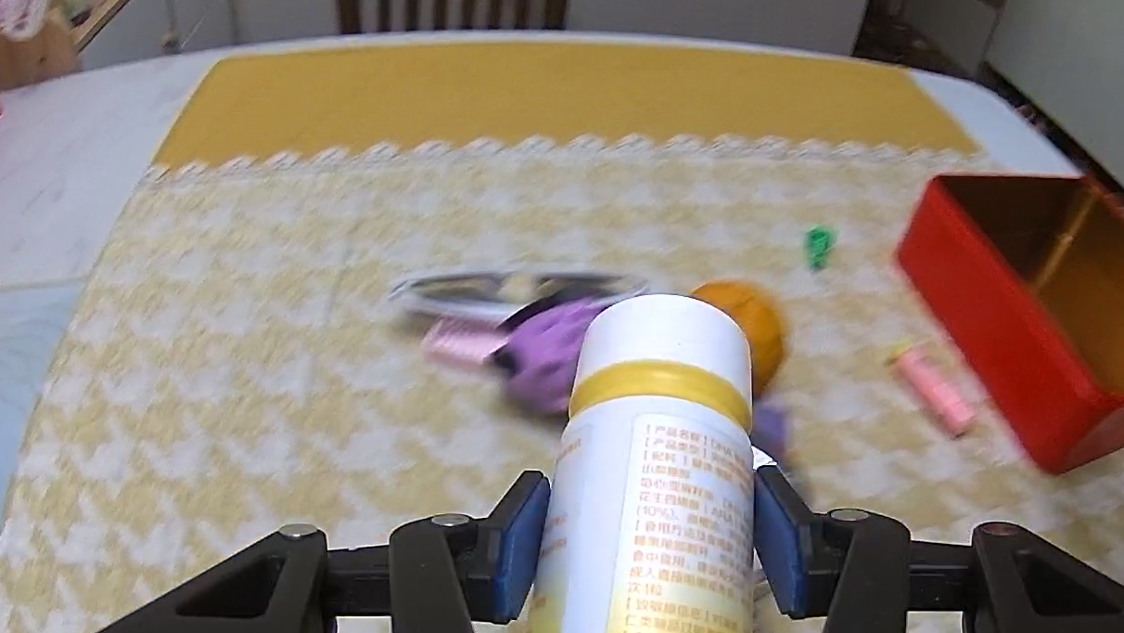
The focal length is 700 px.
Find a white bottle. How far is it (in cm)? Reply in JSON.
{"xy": [652, 489], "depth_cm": 12.4}
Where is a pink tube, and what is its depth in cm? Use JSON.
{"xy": [934, 390], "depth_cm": 34.2}
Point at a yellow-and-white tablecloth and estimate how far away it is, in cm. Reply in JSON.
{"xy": [239, 350], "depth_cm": 30.7}
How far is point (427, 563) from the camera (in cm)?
8.8
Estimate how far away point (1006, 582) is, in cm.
7.8
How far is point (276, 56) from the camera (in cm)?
52.0
